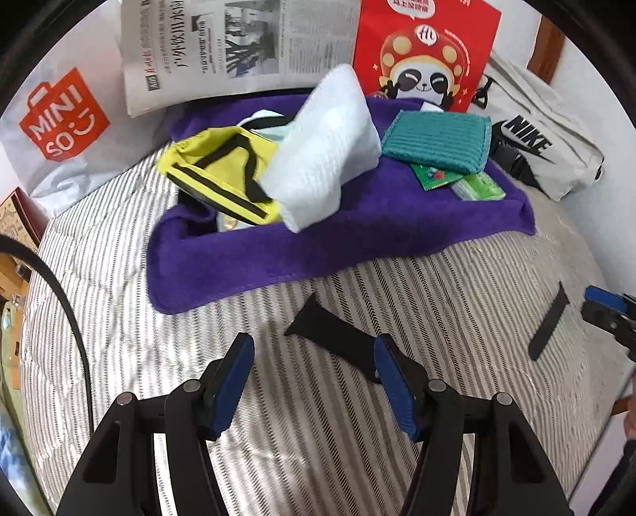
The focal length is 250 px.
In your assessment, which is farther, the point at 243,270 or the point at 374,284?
the point at 374,284

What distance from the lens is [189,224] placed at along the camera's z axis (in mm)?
132

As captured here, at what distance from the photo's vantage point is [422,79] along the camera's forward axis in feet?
0.779

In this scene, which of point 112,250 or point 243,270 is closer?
point 243,270

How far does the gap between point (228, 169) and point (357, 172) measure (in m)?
0.103

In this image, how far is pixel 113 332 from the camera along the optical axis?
12.8cm

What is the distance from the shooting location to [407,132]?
8.58 inches

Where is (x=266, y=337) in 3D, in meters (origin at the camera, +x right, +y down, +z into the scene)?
(-0.028, 0.037, 0.140)

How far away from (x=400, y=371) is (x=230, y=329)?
0.101m

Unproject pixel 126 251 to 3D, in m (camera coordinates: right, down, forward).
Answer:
(-0.157, -0.020, 0.159)

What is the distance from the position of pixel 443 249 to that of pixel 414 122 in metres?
0.153

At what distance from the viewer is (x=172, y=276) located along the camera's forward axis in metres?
0.128

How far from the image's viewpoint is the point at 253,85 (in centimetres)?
20.9

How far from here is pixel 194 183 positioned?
13.3 centimetres

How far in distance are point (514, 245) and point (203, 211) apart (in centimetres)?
29.3

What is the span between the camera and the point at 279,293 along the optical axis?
0.504 feet

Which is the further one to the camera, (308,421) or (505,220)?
(505,220)

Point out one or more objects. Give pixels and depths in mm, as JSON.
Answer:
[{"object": "striped bedding", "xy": [398, 457], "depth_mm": 108}, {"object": "short strap", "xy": [330, 330], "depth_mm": 145}]
